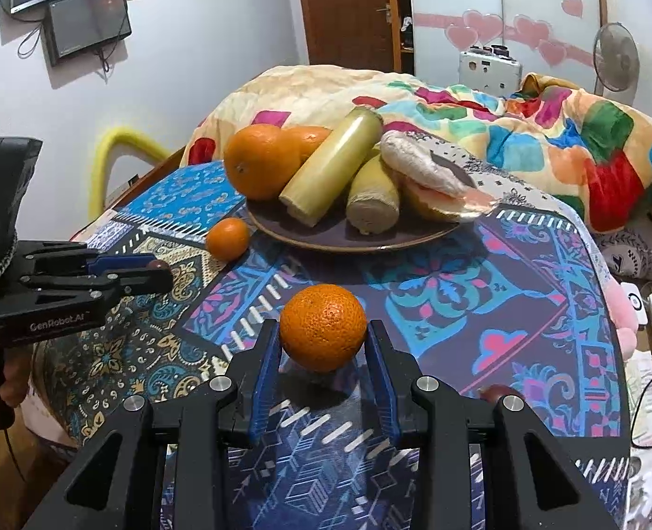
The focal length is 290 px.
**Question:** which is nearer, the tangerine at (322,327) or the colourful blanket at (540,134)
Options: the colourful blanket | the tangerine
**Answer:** the tangerine

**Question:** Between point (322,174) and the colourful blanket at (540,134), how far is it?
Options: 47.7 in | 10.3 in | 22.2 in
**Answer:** 22.2 in

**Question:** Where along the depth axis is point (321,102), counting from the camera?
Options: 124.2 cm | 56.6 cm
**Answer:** 56.6 cm

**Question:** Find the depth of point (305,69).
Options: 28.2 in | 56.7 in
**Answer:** 28.2 in

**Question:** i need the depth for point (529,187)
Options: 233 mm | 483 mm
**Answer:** 233 mm

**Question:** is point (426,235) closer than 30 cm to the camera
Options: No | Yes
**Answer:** Yes

